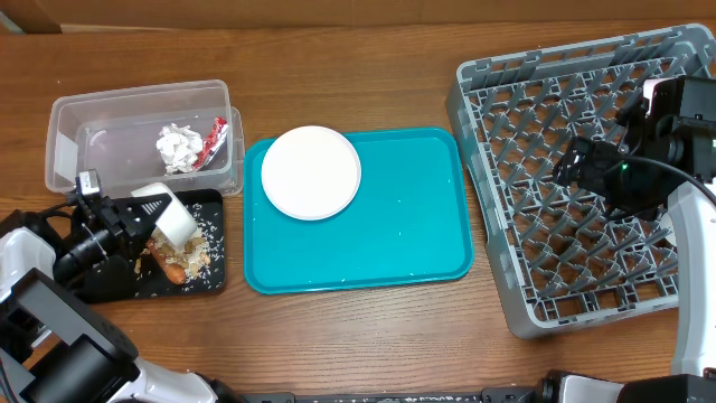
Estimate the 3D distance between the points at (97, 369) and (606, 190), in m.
0.60
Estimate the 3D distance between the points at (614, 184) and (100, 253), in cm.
68.6
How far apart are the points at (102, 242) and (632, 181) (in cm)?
69.0
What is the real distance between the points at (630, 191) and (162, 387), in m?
0.58
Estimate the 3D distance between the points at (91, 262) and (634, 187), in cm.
70.9
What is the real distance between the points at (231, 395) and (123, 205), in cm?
31.3
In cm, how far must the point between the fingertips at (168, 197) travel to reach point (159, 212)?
3.2
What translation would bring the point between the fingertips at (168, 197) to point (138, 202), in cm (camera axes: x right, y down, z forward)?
-3.5, 0.7, -2.8
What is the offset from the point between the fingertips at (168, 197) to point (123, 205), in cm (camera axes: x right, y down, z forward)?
-4.9, 1.2, -4.3
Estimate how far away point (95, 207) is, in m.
0.70
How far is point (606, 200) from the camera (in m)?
0.67
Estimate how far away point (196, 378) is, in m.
0.68
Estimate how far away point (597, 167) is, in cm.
64.5
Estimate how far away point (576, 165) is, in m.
0.66
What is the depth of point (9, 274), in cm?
50.3
